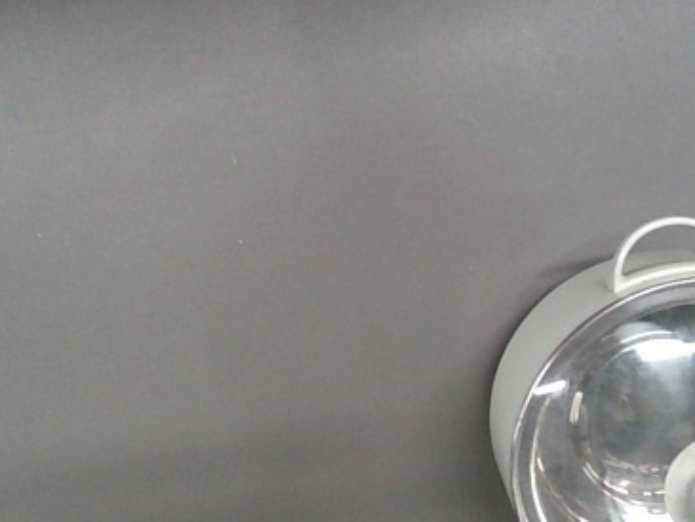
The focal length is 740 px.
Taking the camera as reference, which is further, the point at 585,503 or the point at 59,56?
the point at 59,56

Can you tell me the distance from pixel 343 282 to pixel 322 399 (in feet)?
0.315

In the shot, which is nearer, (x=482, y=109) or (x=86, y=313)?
(x=482, y=109)

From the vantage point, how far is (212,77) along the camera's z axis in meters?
0.571

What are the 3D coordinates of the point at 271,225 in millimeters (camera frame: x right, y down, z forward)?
(-59, -27, 579)

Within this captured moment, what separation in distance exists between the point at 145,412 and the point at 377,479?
0.199 meters

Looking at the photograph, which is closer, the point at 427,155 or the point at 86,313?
the point at 427,155

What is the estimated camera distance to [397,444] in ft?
1.931

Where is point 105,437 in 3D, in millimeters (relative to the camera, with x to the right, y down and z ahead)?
(-201, 147, 610)

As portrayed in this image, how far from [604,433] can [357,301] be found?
215 mm

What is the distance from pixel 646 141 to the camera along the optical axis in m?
0.547

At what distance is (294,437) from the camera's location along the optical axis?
1.954 feet

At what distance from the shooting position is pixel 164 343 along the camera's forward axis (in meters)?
0.597

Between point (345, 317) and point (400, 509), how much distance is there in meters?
0.166

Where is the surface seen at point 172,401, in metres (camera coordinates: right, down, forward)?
(-0.143, 0.115, 0.601)

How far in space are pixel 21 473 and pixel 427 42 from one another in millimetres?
484

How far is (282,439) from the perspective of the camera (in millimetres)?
597

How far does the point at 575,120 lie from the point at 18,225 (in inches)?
17.45

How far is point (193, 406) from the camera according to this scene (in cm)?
60.0

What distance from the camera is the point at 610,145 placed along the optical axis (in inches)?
21.65

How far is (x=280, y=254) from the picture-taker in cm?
58.1
